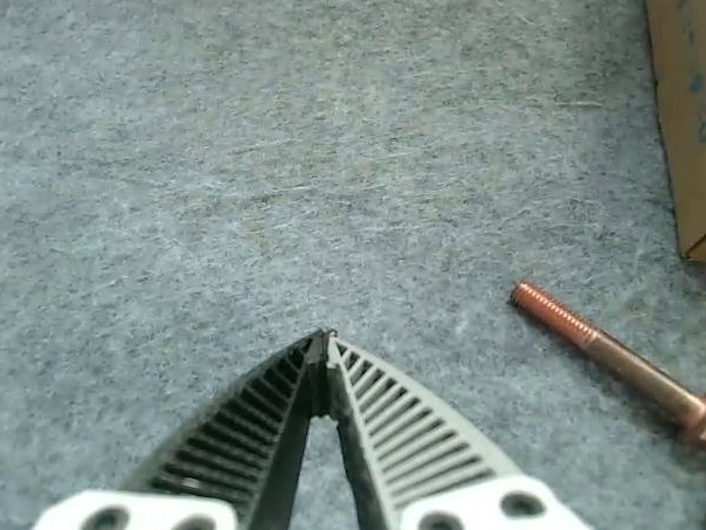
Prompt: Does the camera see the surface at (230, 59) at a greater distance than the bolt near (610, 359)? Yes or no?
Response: yes

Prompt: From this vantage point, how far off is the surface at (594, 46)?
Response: about 24.3 cm

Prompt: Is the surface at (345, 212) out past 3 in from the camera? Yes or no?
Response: yes

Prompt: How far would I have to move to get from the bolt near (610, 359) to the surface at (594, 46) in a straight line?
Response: about 15.4 cm

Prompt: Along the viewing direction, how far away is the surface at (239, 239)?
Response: about 20.0 cm

